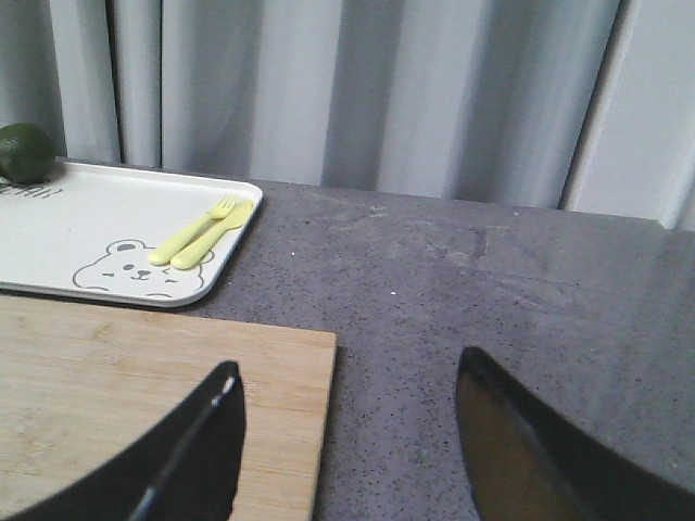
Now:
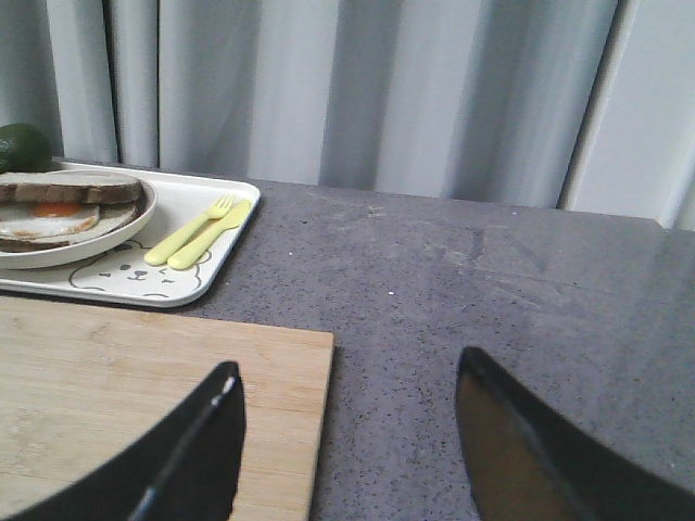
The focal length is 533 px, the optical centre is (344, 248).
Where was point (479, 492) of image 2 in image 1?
on the gripper
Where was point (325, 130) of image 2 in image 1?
[327, 131]
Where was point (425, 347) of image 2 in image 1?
[427, 347]
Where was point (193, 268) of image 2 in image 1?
[196, 268]
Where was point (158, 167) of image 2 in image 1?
[160, 167]
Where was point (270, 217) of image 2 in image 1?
[273, 217]
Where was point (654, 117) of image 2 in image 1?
[655, 118]
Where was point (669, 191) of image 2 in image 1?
[670, 192]
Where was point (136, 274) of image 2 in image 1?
[139, 273]
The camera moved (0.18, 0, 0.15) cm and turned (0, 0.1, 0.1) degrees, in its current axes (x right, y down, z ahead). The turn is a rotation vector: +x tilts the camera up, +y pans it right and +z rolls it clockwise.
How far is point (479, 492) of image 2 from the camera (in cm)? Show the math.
Same point in image 1: it moves with the camera, so can't triangulate
Depth ≈ 10.1 cm
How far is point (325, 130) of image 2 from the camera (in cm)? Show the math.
Same point in image 1: (327, 131)
Lens distortion: small
With the camera's turn undone = (327, 131) rotated by (0, -0.1, -0.1) degrees = (326, 131)
Parallax in x = 326 − 325 = 1 px, too small to triangulate
Depth ≈ 71.0 cm
